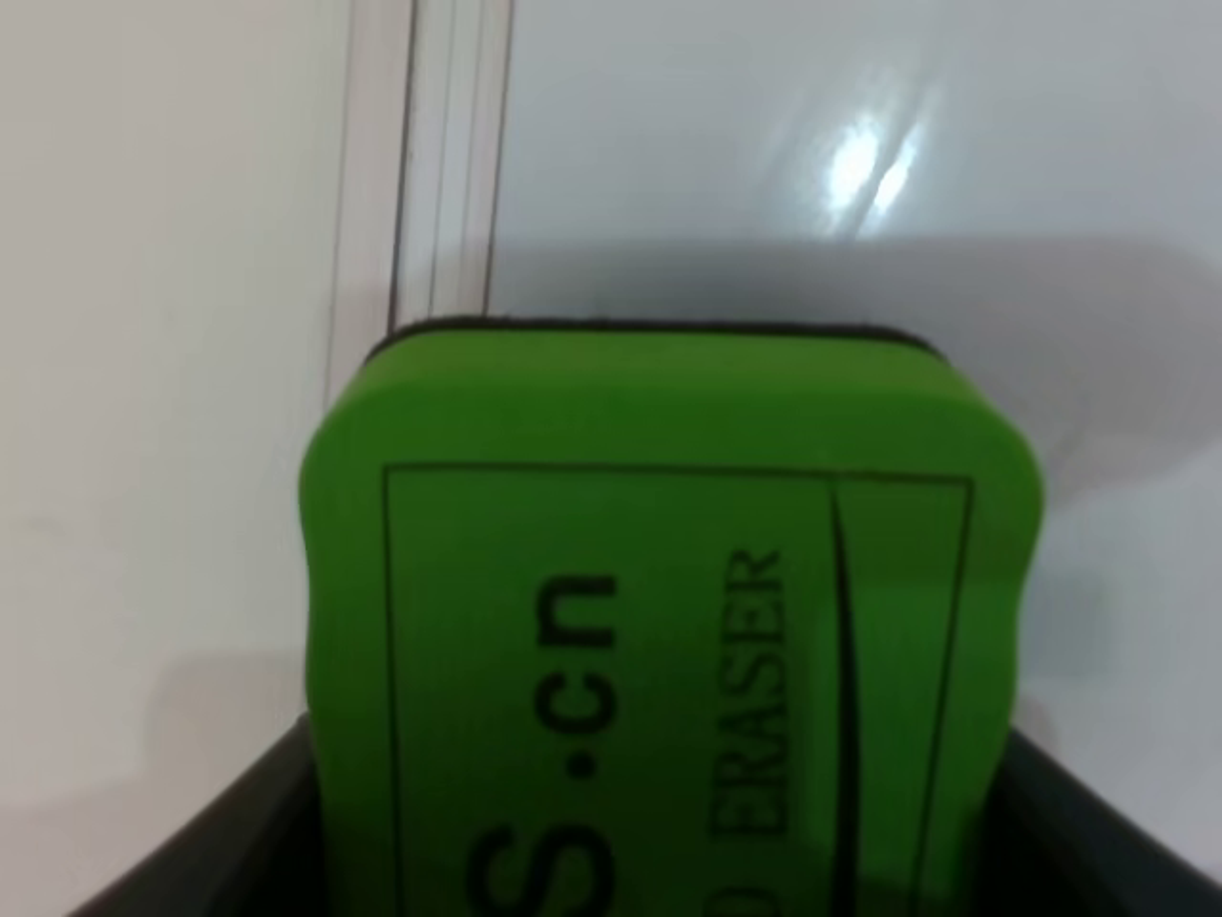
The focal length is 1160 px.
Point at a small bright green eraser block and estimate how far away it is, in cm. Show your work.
Position in the image: (667, 633)
Opposite edges: (310, 618), (1016, 618)
Apparent span = 1016 − 310 = 706 px
True span ≈ 5.5 cm
Distance from the camera = focal length × true span / apparent span = 1160 × 5.5 / 706 = 9.0 cm
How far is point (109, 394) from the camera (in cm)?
14.4
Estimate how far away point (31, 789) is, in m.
0.158
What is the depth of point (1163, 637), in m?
0.147
